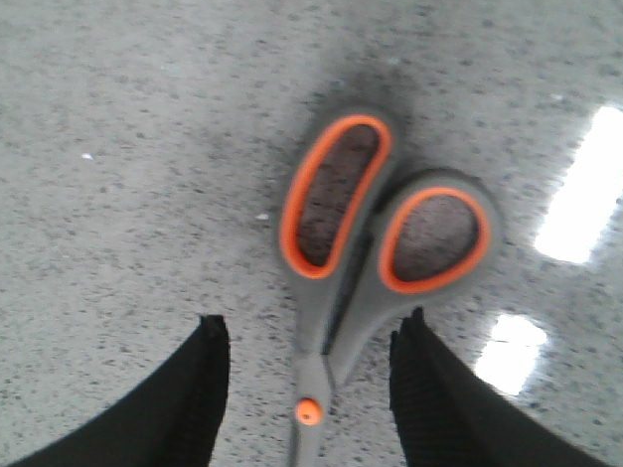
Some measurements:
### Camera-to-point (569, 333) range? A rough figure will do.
0.17 m

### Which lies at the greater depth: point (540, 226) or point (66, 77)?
Point (66, 77)

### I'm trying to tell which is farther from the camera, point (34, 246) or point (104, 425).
Point (34, 246)

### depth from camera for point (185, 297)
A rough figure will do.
0.22 m

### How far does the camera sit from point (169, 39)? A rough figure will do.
0.20 m

